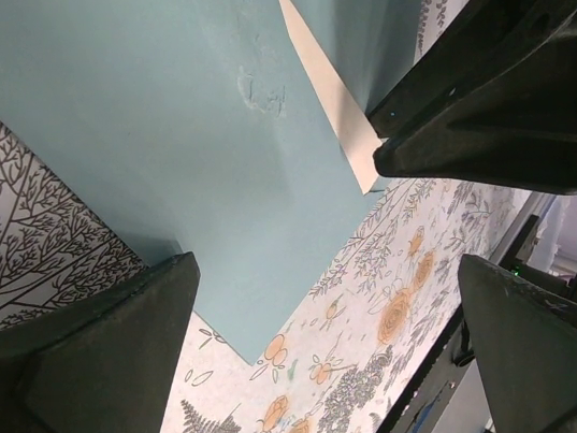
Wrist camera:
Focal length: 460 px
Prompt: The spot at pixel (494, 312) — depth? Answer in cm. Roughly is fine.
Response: Approx. 11 centimeters.

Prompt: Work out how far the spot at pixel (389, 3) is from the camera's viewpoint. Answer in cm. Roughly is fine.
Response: Approx. 19 centimeters.

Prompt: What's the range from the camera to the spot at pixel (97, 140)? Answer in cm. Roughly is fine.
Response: Approx. 12 centimeters.

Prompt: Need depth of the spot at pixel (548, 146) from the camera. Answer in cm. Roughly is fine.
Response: Approx. 16 centimeters.

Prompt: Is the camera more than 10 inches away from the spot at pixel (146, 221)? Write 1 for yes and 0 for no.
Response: 0

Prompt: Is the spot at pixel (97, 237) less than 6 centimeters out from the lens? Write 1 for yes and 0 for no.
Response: 0

